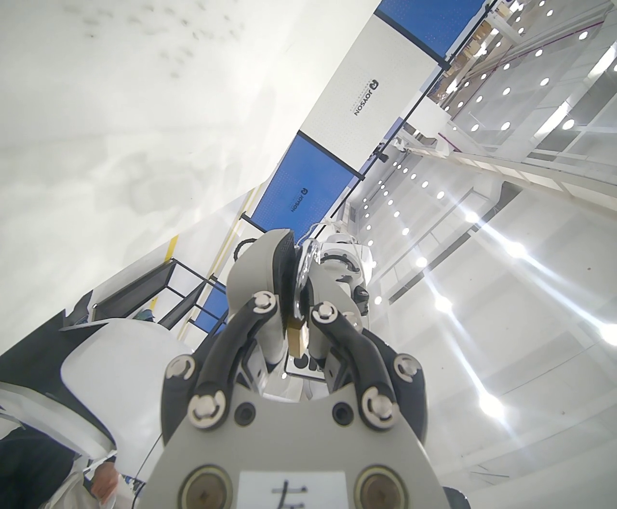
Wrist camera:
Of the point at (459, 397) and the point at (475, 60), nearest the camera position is the point at (459, 397).
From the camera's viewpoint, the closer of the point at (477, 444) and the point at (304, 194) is the point at (304, 194).
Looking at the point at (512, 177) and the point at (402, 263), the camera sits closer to the point at (512, 177).
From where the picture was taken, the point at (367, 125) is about 263 centimetres away.
